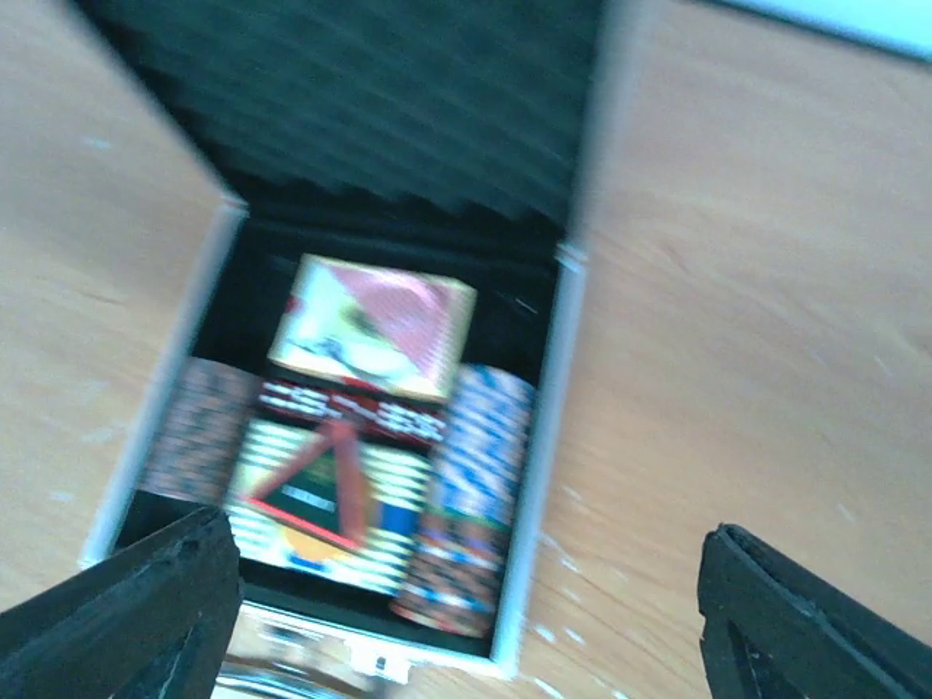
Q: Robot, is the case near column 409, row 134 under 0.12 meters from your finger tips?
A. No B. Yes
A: A
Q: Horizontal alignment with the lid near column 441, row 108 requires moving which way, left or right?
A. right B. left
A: B
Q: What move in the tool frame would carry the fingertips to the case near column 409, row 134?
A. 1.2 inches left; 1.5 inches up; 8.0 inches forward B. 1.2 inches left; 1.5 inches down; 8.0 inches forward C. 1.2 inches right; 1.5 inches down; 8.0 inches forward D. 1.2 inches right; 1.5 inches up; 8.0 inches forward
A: A
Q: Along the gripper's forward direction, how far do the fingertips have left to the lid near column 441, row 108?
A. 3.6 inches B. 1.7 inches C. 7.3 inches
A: C
